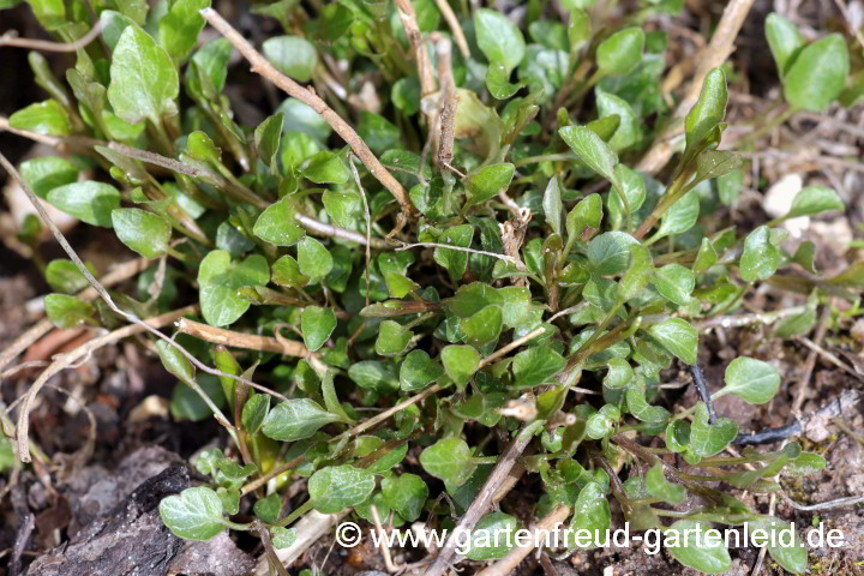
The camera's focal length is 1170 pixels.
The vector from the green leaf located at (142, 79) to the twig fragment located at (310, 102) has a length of 56 millimetres.
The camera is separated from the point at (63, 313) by 336 millimetres.
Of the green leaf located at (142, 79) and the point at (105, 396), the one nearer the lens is the green leaf located at (142, 79).
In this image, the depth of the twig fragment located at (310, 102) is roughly 292 millimetres.
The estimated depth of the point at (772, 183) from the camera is 388 millimetres.
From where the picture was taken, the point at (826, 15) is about 409 millimetres away.
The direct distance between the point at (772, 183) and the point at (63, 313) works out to 229 millimetres.
